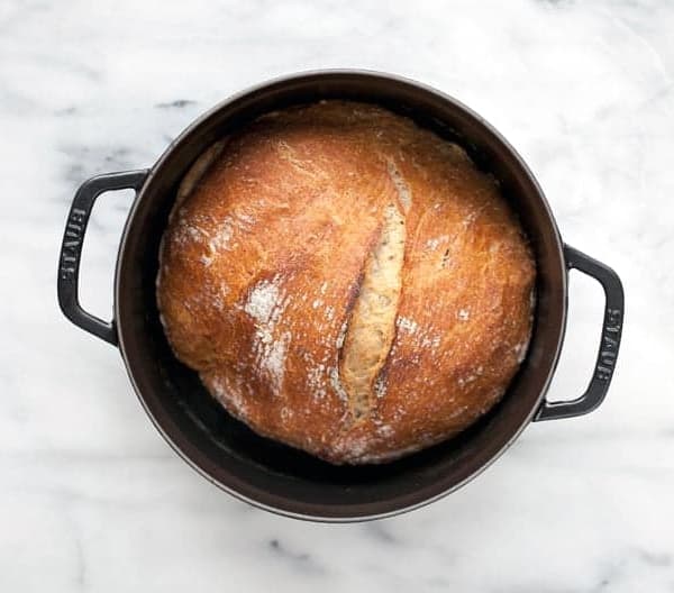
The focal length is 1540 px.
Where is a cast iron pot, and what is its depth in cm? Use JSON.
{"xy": [279, 462], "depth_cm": 90.7}
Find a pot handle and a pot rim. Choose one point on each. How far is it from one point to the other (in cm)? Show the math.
Pot handle: at (603, 346), depth ≈ 84.8 cm
Pot rim: at (312, 507), depth ≈ 86.8 cm
Offset across the image ≈ 18.4 cm
Depth offset = 86.8 − 84.8 = 2.0 cm
Straight-line distance = √(offset across the image² + depth offset²) = √(18.4² + 2.0²) = 18.5 cm
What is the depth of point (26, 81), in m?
0.938
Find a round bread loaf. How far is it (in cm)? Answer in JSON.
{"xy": [346, 283], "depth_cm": 83.2}
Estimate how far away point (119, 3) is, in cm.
93.3
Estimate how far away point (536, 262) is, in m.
0.867
